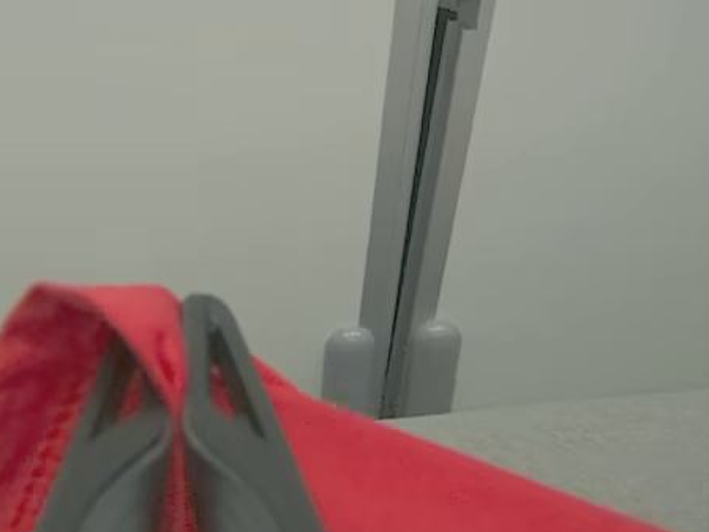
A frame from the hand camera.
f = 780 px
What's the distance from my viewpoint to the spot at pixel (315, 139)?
546 millimeters.

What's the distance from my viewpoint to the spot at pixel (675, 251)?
680 millimeters.

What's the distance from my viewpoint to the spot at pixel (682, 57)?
598 millimeters.

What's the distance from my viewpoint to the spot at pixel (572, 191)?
629 millimeters.

